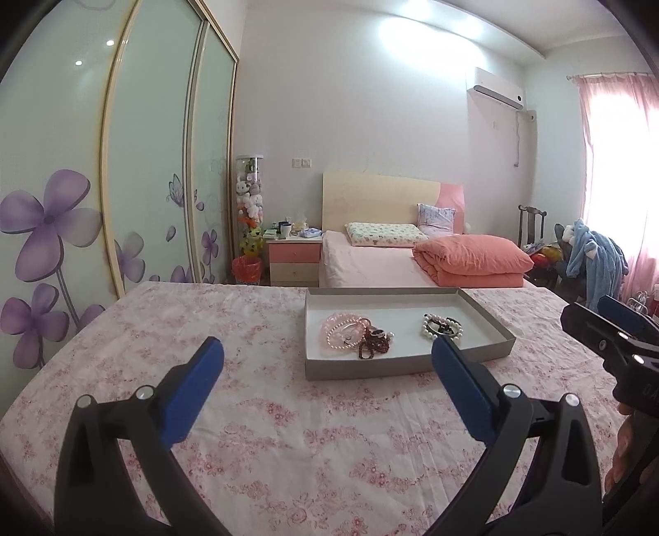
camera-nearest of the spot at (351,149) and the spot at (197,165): The spot at (197,165)
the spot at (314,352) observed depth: 35 cm
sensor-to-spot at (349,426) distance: 23 cm
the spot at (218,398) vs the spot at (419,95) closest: The spot at (218,398)
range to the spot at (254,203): 212 cm
